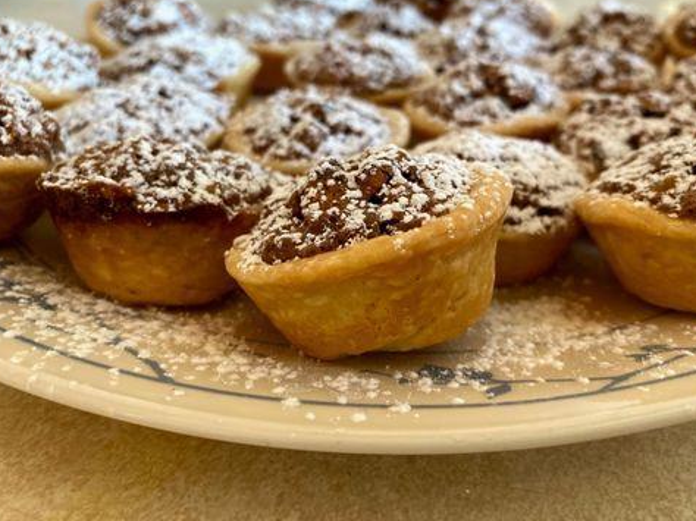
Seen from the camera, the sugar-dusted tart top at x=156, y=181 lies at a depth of 25 centimeters.
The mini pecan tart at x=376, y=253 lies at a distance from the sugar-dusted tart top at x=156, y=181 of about 6 centimeters.
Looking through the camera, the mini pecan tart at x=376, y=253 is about 22 centimeters away.
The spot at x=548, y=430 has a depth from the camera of 21 centimeters.
